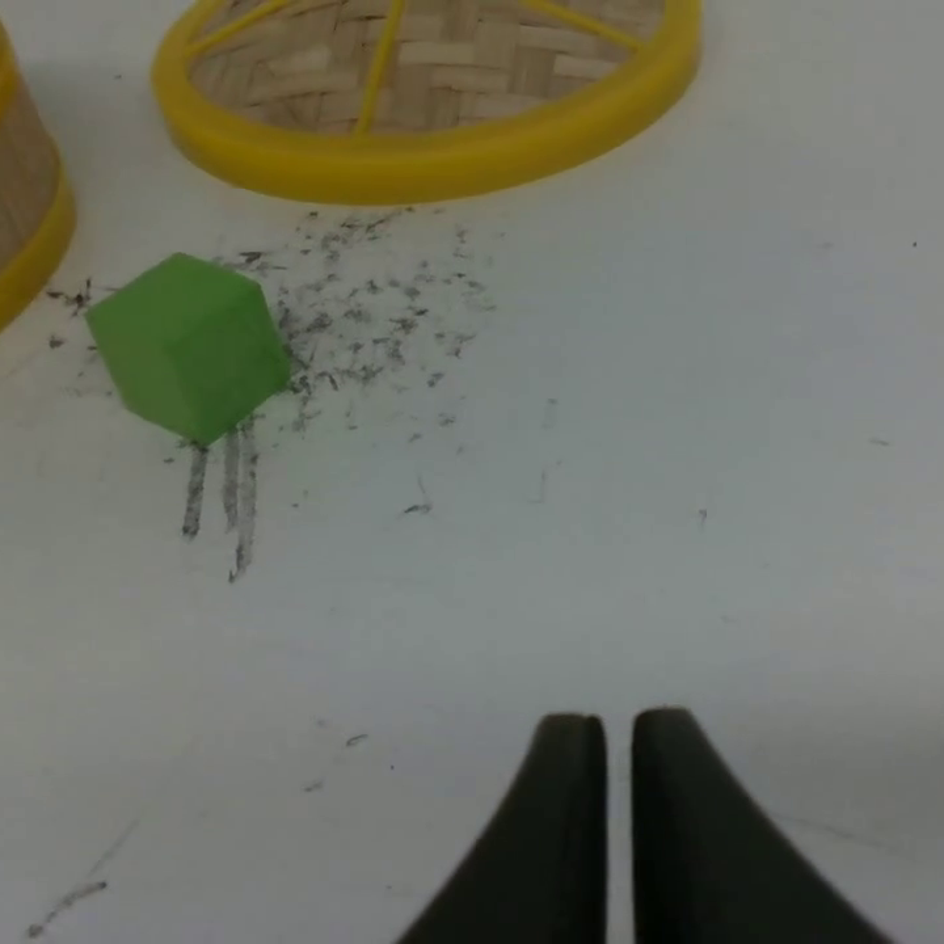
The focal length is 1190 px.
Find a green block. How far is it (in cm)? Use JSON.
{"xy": [192, 349], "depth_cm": 31.0}
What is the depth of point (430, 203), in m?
0.409
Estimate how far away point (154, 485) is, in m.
0.316
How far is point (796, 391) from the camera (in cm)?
32.0
